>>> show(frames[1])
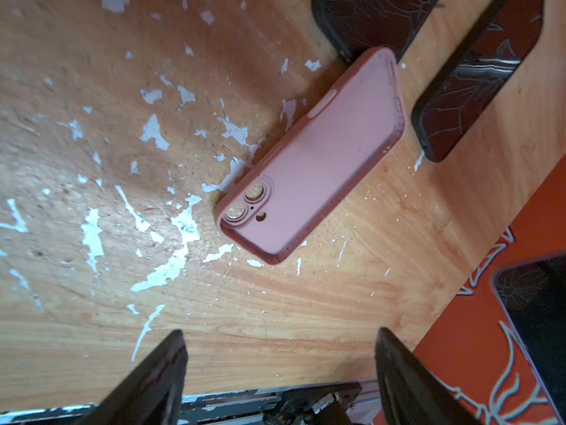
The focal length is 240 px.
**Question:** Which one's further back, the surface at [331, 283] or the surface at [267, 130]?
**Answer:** The surface at [331, 283] is more distant.

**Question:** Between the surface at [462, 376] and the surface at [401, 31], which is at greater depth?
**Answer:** My answer is the surface at [462, 376].

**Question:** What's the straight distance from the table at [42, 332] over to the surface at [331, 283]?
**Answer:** Somewhere around 22.5 centimeters.

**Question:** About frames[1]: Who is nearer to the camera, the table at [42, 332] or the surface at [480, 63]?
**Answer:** I'd say the table at [42, 332].

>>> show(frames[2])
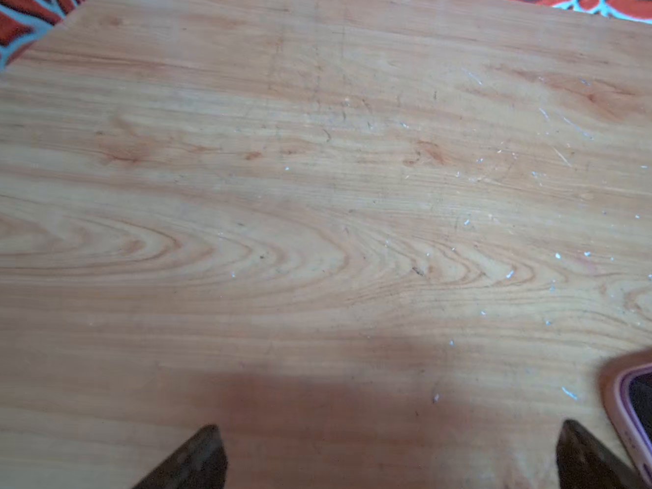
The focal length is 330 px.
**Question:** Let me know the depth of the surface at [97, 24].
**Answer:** Around 30.1 centimeters.

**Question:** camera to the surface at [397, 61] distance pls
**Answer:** Looks like 27.2 centimeters.

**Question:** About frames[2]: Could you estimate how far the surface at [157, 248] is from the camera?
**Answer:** That's 18.3 centimeters.

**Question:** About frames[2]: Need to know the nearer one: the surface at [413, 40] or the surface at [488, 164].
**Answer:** The surface at [488, 164], I think.

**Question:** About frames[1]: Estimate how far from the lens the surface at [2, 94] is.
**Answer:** About 8.9 centimeters from the camera.

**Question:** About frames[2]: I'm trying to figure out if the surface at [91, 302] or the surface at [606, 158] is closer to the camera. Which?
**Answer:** I'd say the surface at [91, 302].

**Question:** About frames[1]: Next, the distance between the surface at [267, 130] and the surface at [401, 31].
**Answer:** My estimate is 10.6 centimeters.

